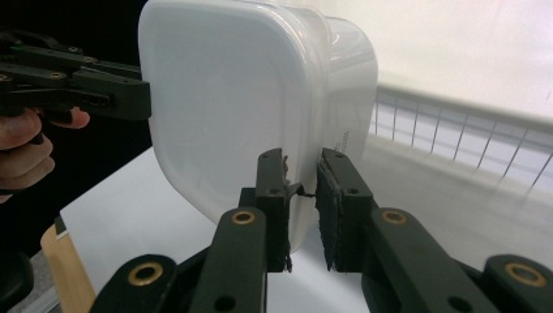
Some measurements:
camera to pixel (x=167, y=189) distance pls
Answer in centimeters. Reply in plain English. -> Somewhere near 44.6 cm.
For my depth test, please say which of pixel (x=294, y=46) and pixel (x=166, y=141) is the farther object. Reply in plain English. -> Pixel (x=166, y=141) is farther.
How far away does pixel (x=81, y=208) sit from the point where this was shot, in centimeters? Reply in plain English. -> The camera is 46.3 cm from pixel (x=81, y=208).
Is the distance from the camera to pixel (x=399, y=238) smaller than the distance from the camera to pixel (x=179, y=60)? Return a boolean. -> true
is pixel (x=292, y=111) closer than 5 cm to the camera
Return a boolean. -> false
